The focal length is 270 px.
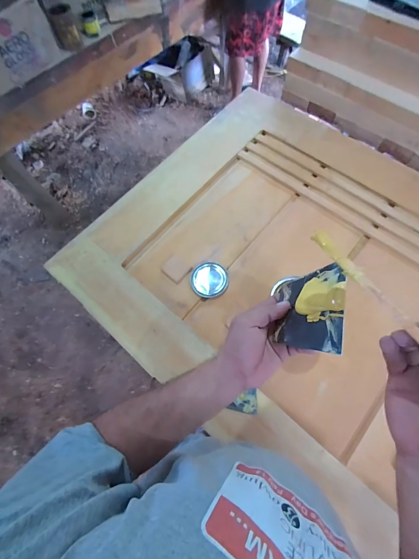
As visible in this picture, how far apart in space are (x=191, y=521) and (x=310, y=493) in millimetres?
209

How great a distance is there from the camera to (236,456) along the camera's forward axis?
0.371m

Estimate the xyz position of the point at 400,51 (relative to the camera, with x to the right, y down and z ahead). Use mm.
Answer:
(495, -593, 694)

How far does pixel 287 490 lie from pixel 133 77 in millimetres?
2756

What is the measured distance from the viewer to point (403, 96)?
2.478ft

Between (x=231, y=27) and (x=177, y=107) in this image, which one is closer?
(x=231, y=27)

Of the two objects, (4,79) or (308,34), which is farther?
(4,79)

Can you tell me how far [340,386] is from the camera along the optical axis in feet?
1.901

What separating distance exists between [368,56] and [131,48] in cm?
131.7

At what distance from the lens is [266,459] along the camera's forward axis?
393 millimetres

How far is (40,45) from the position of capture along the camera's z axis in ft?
3.683

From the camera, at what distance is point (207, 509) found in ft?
0.777

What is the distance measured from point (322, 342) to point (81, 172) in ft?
7.037

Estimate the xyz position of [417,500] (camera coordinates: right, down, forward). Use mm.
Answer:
(215, 228, 276)

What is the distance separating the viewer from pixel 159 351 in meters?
0.621

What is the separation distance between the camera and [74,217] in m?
1.797

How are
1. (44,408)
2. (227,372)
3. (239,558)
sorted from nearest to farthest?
(239,558) < (227,372) < (44,408)

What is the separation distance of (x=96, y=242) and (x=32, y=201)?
1.123 m

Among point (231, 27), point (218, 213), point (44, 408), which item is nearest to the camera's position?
point (218, 213)

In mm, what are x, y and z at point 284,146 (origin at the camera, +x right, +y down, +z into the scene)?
(237, -420, 842)

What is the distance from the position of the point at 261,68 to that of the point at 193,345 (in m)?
2.240

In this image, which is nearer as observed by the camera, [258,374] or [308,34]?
[258,374]

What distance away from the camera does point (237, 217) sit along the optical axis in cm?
74.6
